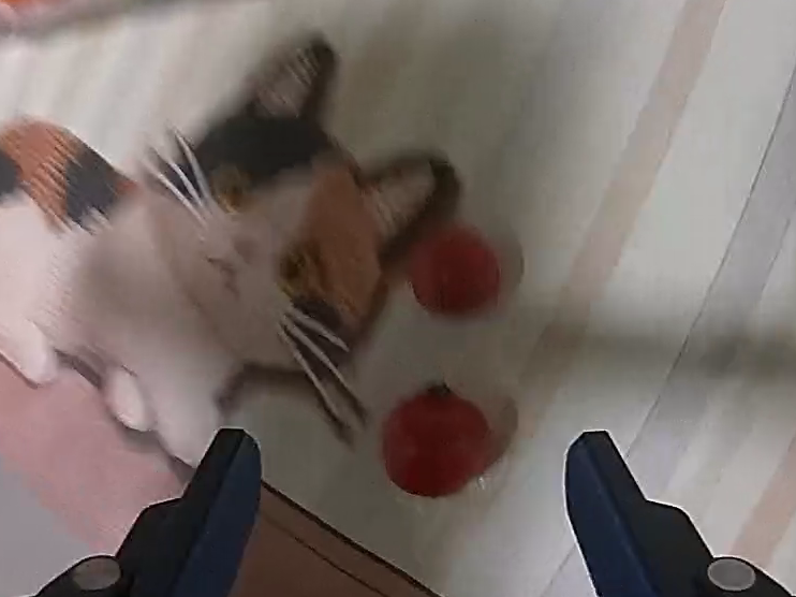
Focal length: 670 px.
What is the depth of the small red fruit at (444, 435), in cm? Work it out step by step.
Actual size ≈ 3.4 cm
Opposite edges: (387, 474), (481, 411)
Apparent size = √((481 − 387)² + (474 − 411)²) = 113 px
Depth = focal length × actual size / apparent size = 670 × 3.4 / 113 = 20.2 cm
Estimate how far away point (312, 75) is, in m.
0.236
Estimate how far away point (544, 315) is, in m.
0.203
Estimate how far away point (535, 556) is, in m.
0.197
